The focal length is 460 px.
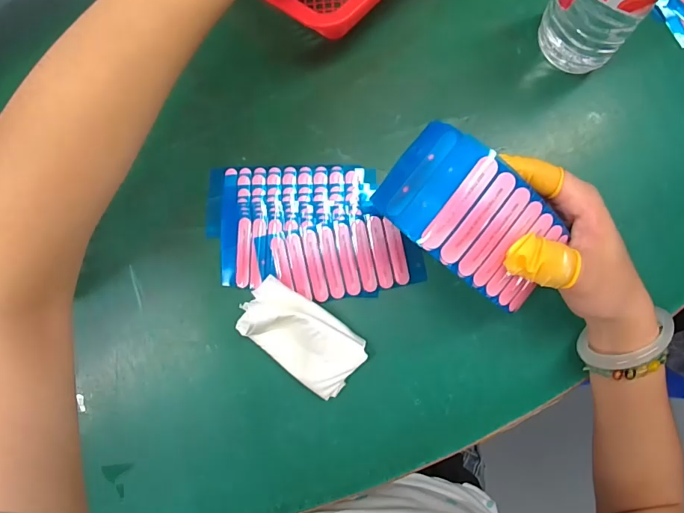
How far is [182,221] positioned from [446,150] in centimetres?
22.5

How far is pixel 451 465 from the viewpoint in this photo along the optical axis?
433 millimetres

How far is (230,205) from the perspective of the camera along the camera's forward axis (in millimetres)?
341

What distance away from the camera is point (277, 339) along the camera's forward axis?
1.050 ft

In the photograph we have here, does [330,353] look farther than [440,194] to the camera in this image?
Yes

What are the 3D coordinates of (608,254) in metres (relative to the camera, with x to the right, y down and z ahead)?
(0.147, 0.003, 0.223)

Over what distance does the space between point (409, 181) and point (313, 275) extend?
0.426ft

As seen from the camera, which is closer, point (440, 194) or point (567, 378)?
point (440, 194)

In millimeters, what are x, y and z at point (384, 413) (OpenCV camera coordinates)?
(31, 117, 326)

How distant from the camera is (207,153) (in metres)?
0.35

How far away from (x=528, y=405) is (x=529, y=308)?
76 mm

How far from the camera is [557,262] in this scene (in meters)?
0.20

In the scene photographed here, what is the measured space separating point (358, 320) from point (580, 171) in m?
0.21

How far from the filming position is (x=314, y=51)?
0.34 metres

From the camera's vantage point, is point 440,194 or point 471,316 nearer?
point 440,194

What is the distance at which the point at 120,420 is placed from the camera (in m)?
0.35

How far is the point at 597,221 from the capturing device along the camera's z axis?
8.98 inches

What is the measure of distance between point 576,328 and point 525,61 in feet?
0.71

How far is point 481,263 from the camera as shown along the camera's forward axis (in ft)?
0.71

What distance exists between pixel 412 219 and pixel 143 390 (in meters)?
0.27

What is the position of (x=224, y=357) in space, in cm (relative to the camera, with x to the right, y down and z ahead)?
(-9.0, 7.9, 34.0)
